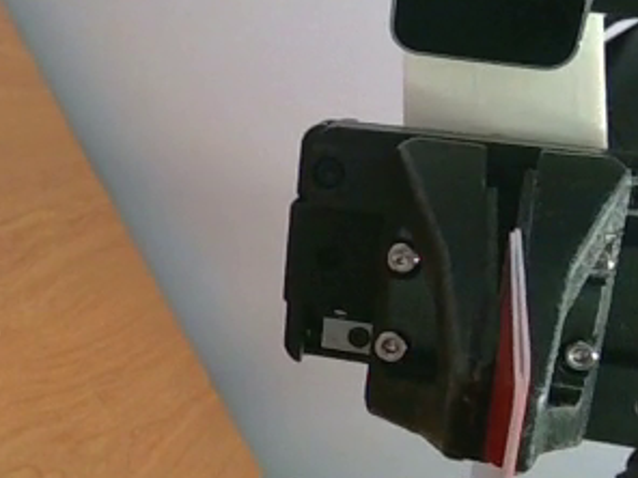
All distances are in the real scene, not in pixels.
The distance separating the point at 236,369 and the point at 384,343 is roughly 74.3 cm.
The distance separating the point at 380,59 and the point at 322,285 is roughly 65.9 cm.
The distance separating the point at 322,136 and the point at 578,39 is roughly 6.2 cm.
